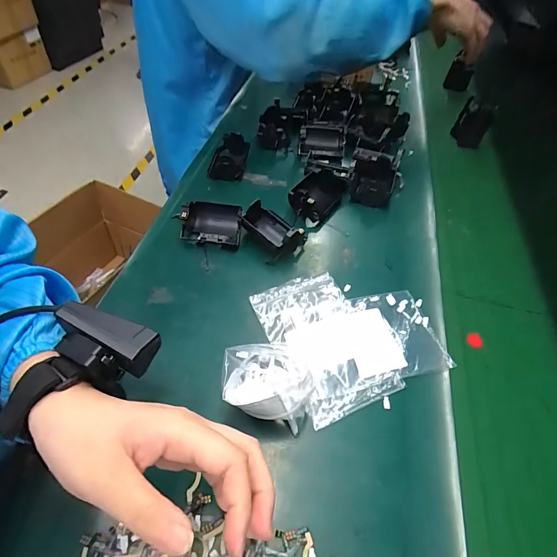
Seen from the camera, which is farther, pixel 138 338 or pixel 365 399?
pixel 365 399

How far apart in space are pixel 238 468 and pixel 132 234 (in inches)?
48.63

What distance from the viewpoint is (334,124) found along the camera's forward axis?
2.010 feet

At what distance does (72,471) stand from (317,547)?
0.18 metres

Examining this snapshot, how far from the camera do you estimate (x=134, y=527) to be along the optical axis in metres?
0.18

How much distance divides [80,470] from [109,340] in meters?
0.08

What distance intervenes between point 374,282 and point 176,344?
9.13 inches

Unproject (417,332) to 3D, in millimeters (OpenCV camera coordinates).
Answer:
(144, 56, 377)

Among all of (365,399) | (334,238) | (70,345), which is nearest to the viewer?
(70,345)

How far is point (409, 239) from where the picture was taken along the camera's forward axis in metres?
0.46

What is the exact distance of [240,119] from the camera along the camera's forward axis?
0.73 meters

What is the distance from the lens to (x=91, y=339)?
9.54 inches

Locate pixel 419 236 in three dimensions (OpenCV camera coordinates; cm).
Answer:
(18.1, -5.4, 46.8)

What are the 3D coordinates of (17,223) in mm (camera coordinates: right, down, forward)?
(-245, -52, 338)

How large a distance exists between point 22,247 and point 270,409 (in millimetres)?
267

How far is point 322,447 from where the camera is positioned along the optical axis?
1.001ft

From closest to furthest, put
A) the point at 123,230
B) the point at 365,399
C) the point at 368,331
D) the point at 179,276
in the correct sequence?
the point at 365,399 → the point at 368,331 → the point at 179,276 → the point at 123,230

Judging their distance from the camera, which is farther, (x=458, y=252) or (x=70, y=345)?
(x=458, y=252)

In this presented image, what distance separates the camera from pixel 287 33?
0.48 metres

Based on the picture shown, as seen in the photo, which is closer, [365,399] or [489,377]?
[365,399]

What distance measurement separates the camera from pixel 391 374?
13.53 inches

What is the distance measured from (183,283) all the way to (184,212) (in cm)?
8.5

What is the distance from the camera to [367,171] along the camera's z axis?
1.759ft
